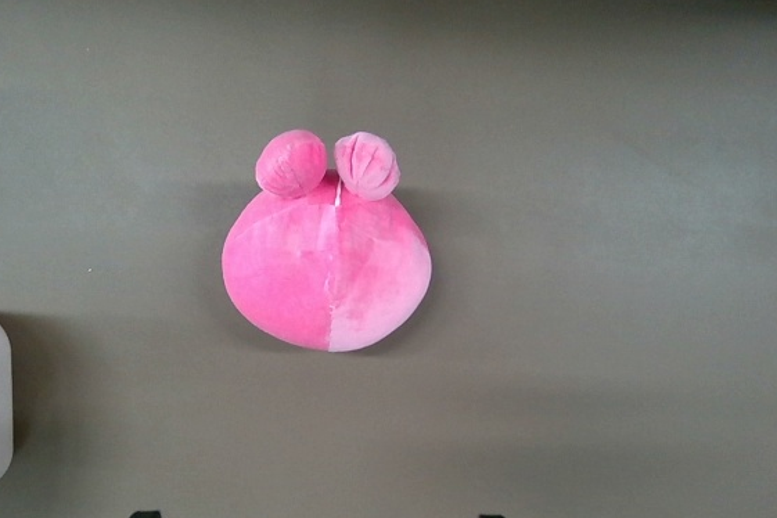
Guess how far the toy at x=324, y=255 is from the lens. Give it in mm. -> About 429mm.
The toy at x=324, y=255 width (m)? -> About 0.175m.
